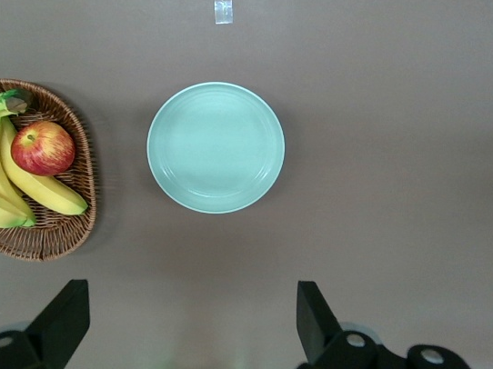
Which way should the red apple slide to get closer to the centre of the photo, right or left?
right
For someone looking through this camera's viewfinder, is the red apple on their left or right?
left
